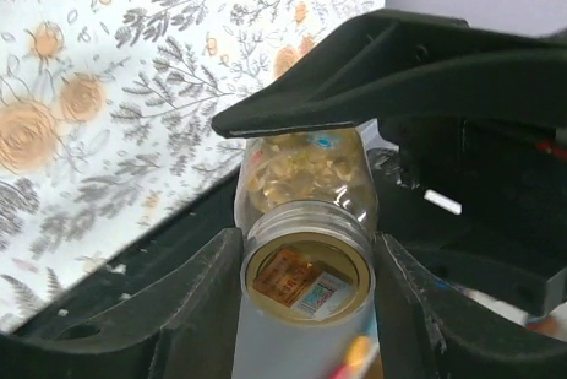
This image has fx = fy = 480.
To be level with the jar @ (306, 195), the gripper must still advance 1.0 centimeters.
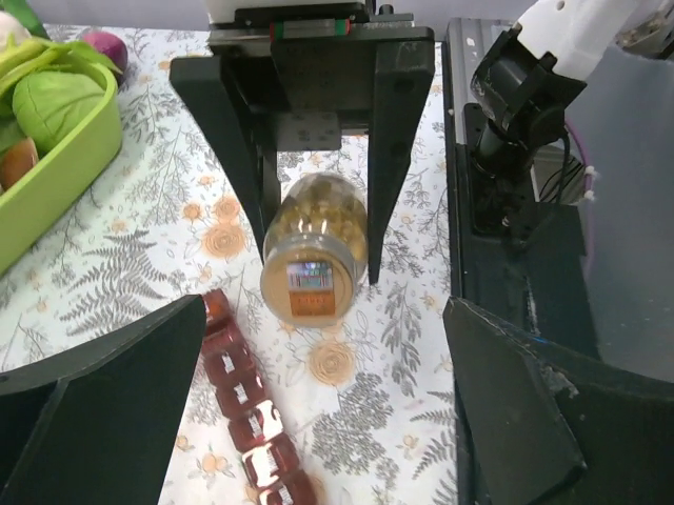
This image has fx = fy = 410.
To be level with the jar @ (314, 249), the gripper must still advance 2.4 centimeters.
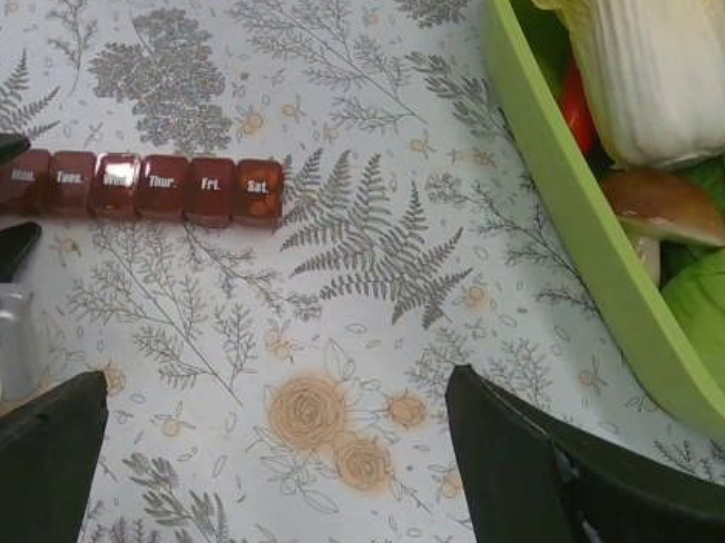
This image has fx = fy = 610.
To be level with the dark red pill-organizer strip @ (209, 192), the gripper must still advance 20.1 centimeters.
